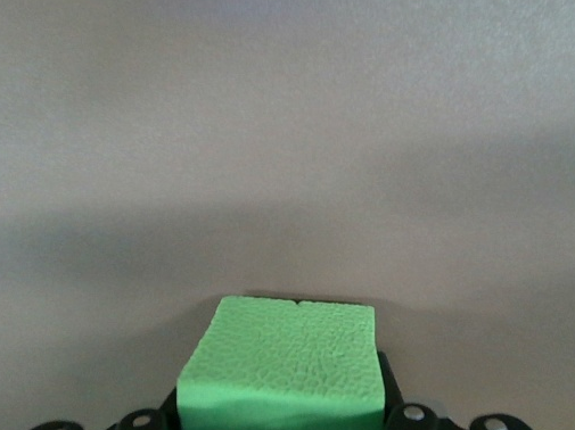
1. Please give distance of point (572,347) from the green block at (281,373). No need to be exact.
around 13 cm
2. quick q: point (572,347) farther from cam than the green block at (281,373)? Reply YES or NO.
YES
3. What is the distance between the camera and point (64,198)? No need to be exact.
around 19 cm
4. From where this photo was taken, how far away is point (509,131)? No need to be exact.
around 16 cm
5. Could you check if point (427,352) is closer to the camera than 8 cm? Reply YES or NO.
NO
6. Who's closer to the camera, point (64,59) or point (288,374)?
point (288,374)
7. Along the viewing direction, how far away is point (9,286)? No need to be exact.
around 20 cm
